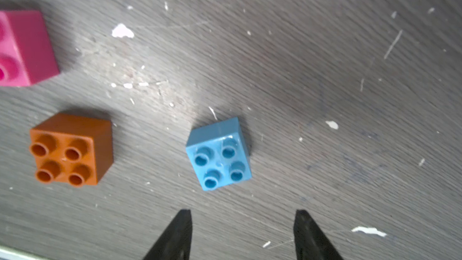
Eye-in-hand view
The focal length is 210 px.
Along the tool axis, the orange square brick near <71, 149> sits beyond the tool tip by 0.027 m.
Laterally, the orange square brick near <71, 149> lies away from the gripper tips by 0.099 m left.
